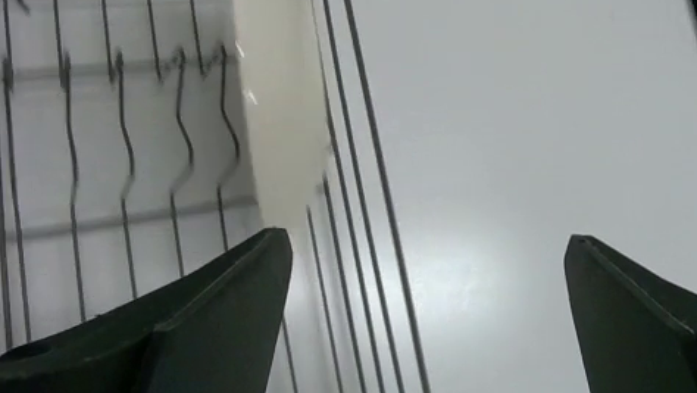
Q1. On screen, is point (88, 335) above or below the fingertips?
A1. below

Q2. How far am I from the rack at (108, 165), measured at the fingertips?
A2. about 34.1 centimeters

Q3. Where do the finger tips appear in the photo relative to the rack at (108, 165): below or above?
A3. below

